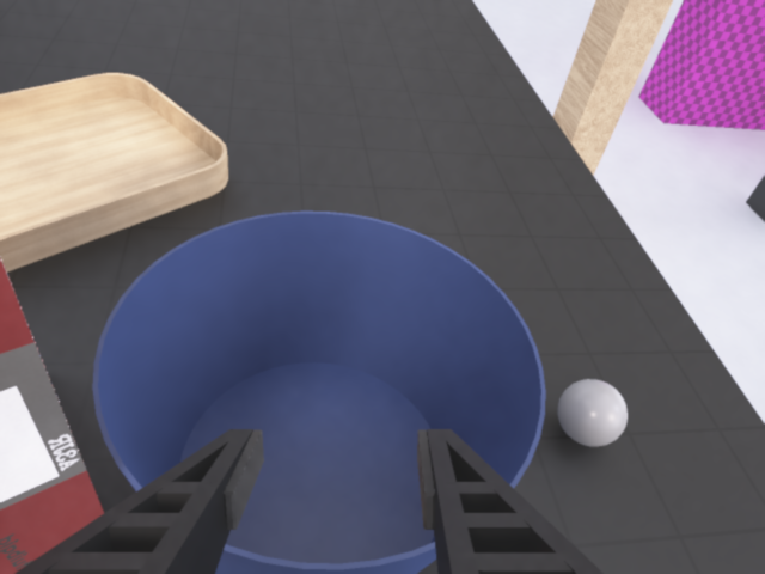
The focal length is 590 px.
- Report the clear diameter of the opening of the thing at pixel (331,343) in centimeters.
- 14.2 centimetres
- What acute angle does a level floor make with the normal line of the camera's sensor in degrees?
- 43 deg
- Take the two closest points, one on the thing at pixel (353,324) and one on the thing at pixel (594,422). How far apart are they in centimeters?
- 5.2 centimetres
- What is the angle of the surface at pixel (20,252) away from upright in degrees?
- 0 deg
